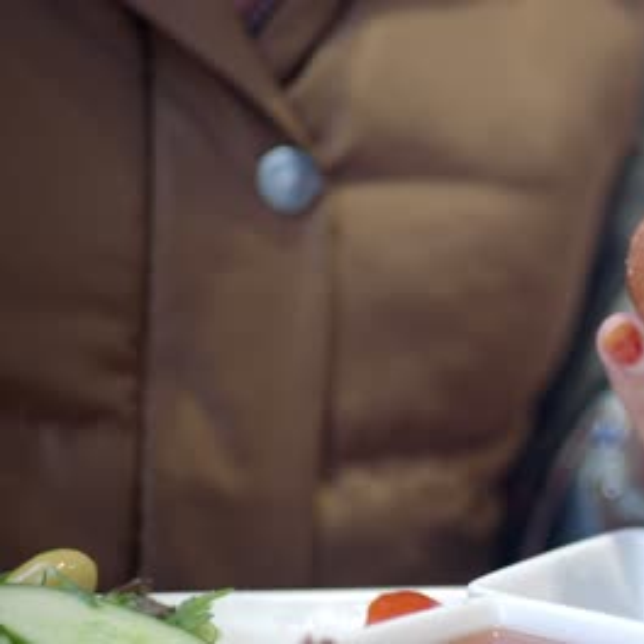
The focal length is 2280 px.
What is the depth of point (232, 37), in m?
0.685
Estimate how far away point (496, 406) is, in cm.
77.8
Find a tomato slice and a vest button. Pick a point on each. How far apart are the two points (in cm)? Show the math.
Tomato slice: pixel (398, 606), depth ≈ 49.6 cm
Vest button: pixel (289, 179), depth ≈ 70.8 cm
Gap in the image plane ≈ 11.7 cm
Depth gap = 70.8 - 49.6 = 21.2 cm
Total distance = √(gap in the image plane² + depth gap²) = √(11.7² + 21.2²) = 24.2 cm
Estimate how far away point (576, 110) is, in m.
0.765
